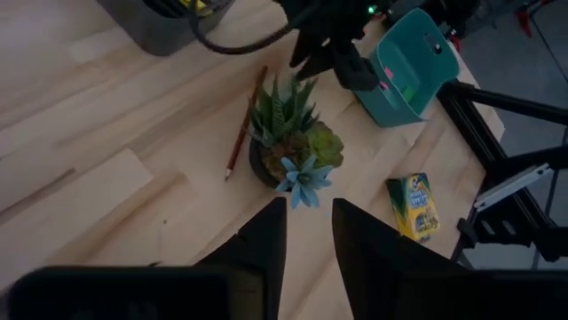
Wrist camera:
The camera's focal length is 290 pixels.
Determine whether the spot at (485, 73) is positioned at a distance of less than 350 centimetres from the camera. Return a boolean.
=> True
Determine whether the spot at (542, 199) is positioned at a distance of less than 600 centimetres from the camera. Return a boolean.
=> True
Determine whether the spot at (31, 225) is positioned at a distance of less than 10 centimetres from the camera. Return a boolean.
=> False
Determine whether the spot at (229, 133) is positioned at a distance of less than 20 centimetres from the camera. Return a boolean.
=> False
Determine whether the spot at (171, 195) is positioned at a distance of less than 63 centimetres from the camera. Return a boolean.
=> True
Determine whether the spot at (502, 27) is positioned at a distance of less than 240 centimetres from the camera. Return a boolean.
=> False
